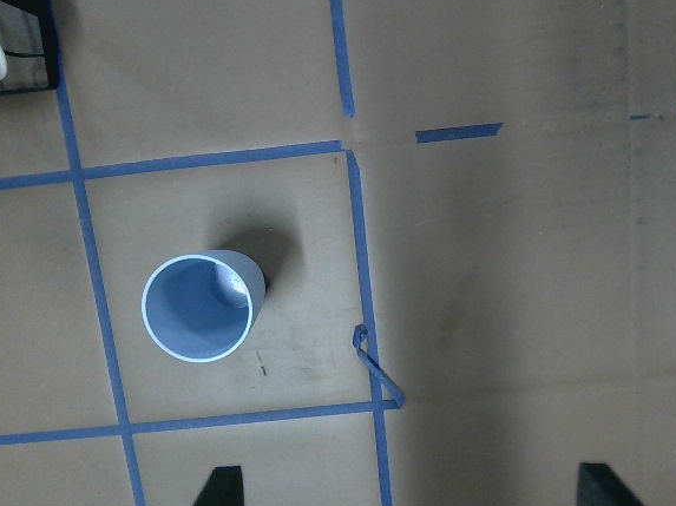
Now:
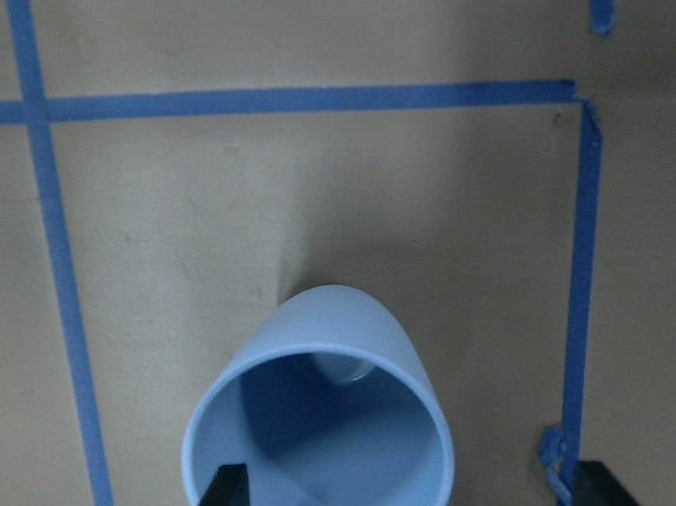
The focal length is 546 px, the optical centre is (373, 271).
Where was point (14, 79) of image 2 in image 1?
[66, 160]
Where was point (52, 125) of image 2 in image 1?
[85, 181]
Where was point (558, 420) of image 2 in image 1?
[362, 322]
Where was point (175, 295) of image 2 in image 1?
[149, 264]
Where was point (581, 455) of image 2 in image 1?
[378, 343]
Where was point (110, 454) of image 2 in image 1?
[119, 358]
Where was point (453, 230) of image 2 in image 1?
[290, 220]
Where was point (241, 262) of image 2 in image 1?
[182, 244]
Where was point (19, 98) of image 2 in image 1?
[69, 169]
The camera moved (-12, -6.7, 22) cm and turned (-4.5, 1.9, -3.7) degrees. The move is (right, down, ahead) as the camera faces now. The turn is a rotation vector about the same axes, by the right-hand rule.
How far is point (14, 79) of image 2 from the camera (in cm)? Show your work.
Same point in image 1: (66, 160)
Lens distortion: small
With the camera's turn undone = (66, 160) rotated by (4.5, -1.9, 3.7) degrees = (44, 91)
Parallax in x = 44 - 14 = 30 px
Pixels from centre = 44 - 373 = -329 px
Depth = (focal length × move right - pixels from centre × move ahead) / parallax = (546 × (-12) - (-329) × 22) / 30 = (-6552 - (-7238)) / 30 = 686 / 30 = 22.9 cm
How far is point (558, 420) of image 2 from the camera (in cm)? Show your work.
Same point in image 1: (362, 322)
Lens distortion: small
With the camera's turn undone = (362, 322) rotated by (4.5, -1.9, 3.7) degrees = (342, 278)
Parallax in x = 342 - 558 = -216 px
Pixels from centre = 342 - 373 = -31 px
Depth = (focal length × move right - pixels from centre × move ahead) / parallax = (546 × (-12) - (-31) × 22) / (-216) = (-6552 - (-682)) / (-216) = -5870 / (-216) = 27.2 cm
